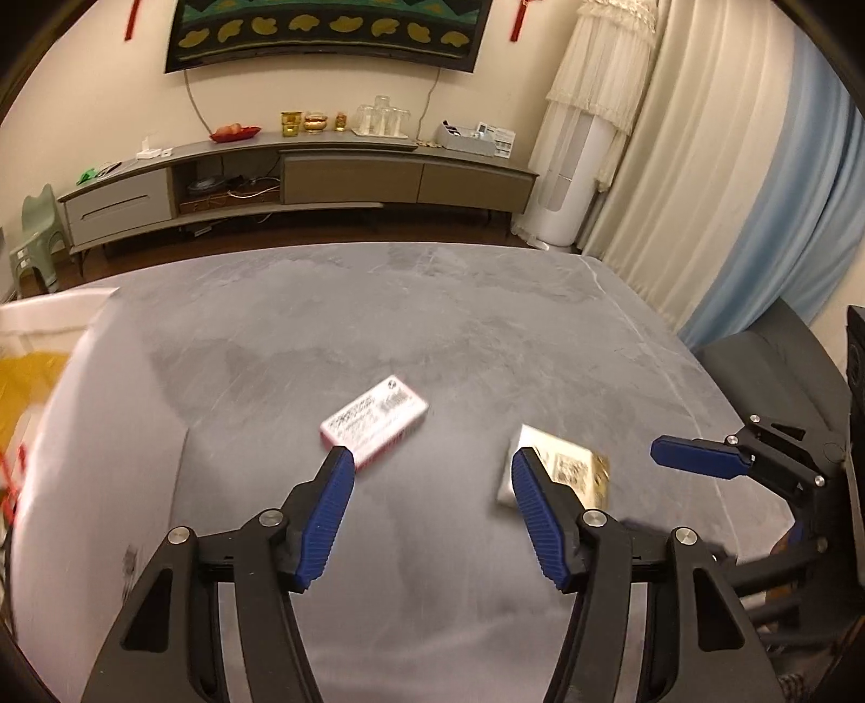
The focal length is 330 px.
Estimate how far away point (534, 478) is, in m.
0.097
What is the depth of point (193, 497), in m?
0.160
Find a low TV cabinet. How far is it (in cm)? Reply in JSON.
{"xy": [303, 179], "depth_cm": 108.5}
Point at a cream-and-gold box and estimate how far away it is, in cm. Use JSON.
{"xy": [563, 471], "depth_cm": 20.1}
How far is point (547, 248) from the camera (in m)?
1.682
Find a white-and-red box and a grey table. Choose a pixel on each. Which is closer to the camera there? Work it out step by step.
White-and-red box: at (374, 426), depth ≈ 21.2 cm
Grey table: at (433, 325), depth ≈ 32.0 cm
Compare the depths: 21.2 < 32.0
Answer: white-and-red box
